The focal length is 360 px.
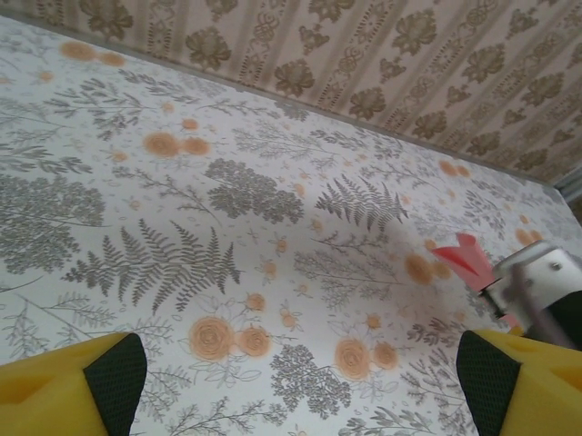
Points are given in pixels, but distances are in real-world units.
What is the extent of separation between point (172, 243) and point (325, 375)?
201 millimetres

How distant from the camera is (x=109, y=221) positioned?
34.8 centimetres

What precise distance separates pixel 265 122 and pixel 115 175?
9.13 inches

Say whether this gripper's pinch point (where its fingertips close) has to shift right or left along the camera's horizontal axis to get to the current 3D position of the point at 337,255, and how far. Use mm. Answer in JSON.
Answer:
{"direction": "right", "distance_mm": 52}

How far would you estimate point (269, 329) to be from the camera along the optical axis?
350 millimetres

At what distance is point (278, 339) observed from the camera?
34.8cm

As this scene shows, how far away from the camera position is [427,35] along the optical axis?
53.6 centimetres

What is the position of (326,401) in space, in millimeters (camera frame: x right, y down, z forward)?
(30, 172, 332)

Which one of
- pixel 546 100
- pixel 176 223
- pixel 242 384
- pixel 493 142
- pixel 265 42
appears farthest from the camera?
pixel 493 142

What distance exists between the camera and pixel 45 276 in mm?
299

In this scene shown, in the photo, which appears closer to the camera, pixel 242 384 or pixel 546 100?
pixel 242 384

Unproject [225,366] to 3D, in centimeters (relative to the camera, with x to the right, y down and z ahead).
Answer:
(-6.1, 13.2, 31.5)

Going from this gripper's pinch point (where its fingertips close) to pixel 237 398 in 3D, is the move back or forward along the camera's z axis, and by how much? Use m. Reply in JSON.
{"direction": "forward", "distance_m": 0.210}

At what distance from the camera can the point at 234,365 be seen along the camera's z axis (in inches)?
12.52

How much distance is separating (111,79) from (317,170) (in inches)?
11.76

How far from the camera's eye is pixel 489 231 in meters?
0.596

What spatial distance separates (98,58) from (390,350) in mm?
520

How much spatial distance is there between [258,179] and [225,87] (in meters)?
0.177

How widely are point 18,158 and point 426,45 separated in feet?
1.845

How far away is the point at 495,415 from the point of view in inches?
3.03

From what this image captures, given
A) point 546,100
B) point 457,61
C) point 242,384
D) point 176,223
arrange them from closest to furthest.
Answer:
1. point 242,384
2. point 176,223
3. point 457,61
4. point 546,100

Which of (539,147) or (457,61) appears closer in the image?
(457,61)

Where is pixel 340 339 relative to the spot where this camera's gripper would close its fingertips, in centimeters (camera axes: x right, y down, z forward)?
(4.7, 9.3, 28.0)

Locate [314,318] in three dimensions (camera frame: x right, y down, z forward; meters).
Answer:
(0.021, 0.106, 0.375)

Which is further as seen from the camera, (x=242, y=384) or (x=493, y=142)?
(x=493, y=142)

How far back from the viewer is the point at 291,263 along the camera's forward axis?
1.325ft

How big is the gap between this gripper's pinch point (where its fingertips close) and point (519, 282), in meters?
0.213
